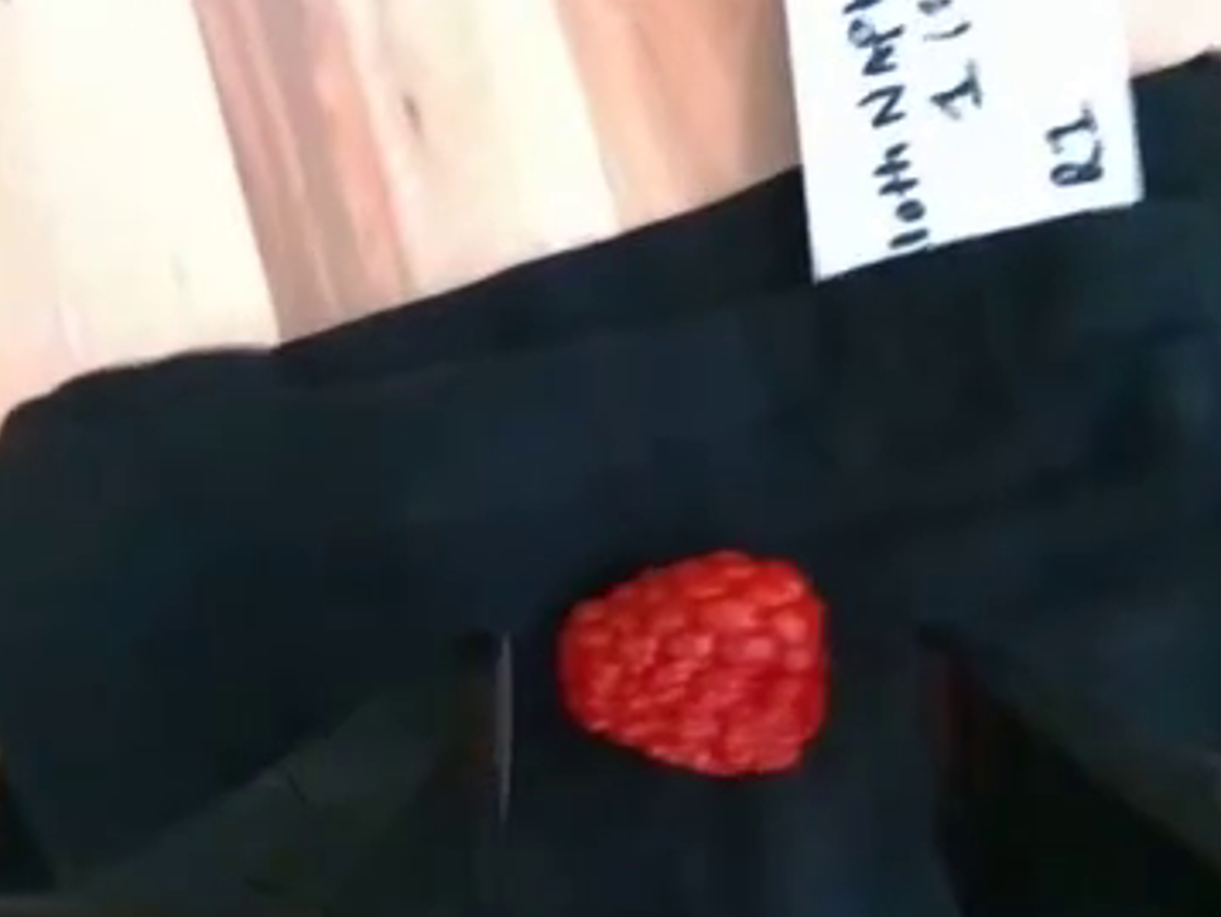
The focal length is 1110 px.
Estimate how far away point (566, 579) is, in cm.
11.7
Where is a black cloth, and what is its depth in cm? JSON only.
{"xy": [292, 514], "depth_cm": 10.9}
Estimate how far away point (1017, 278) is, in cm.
11.8
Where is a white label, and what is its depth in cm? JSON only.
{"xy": [969, 73], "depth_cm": 12.3}
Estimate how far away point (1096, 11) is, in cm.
12.2
